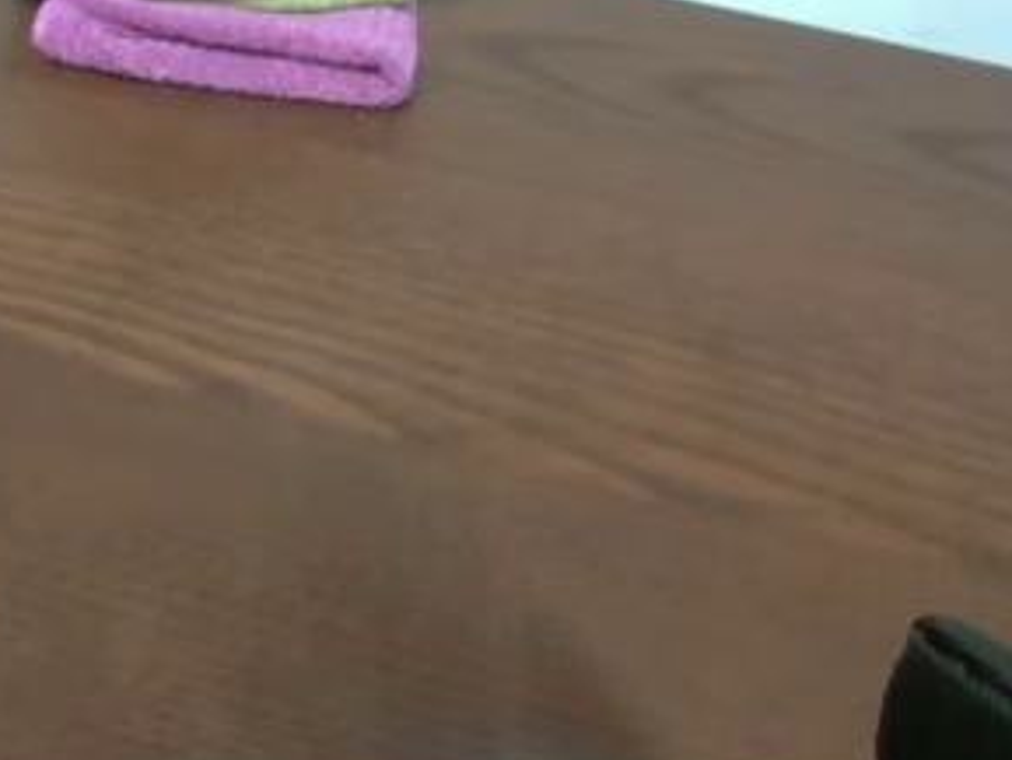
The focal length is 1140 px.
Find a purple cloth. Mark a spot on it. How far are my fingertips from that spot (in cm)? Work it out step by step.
Where the fingertips would meet: pixel (343, 667), depth ≈ 9.5 cm
Purple cloth: pixel (334, 54), depth ≈ 45.4 cm
Forward = object depth - fingertip depth = 45.4 - 9.5 = 35.9 cm
Right of the fingertips ≈ -0.7 cm
Down from the fingertips ≈ -11.8 cm
Distance = √(forward² + right² + down²) = √(35.9² + (-0.7)² + (-11.8)²) = 37.8 cm
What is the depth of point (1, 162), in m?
0.405
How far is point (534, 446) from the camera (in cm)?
32.8
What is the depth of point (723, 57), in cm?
54.5
